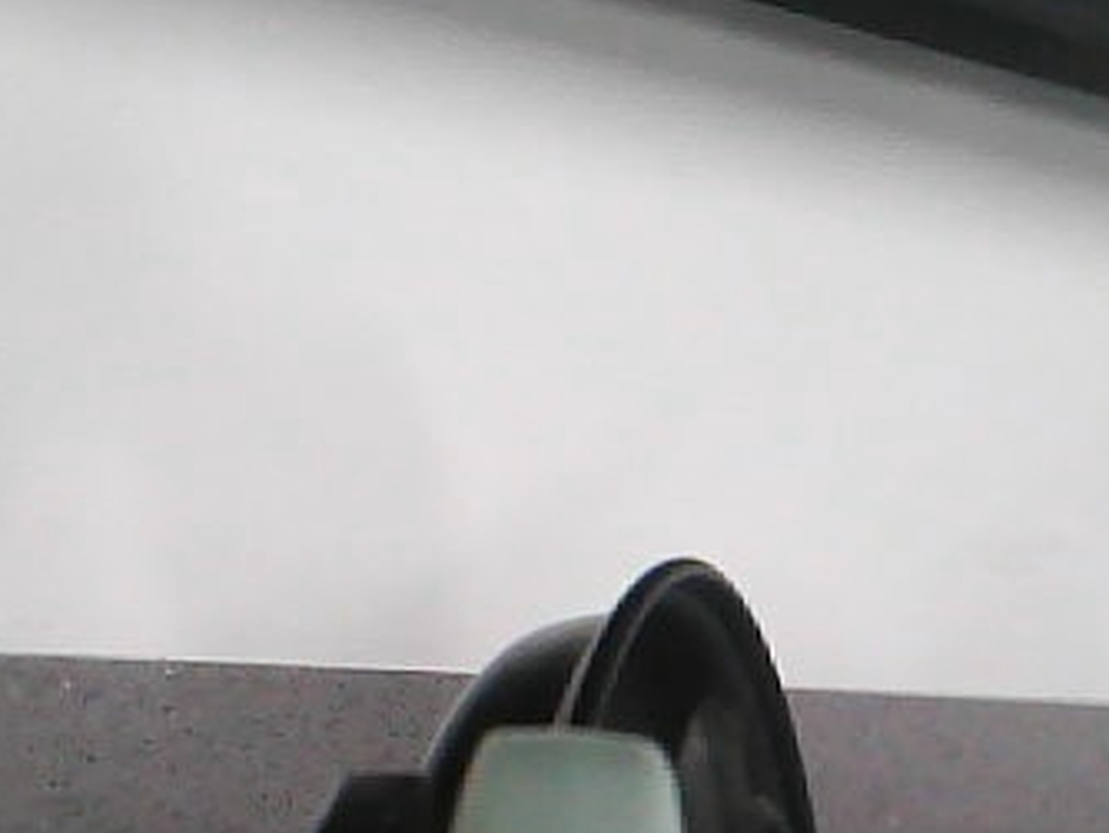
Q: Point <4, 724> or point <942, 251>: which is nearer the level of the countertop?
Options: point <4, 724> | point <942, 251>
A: point <4, 724>
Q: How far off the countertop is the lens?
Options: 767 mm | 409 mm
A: 409 mm
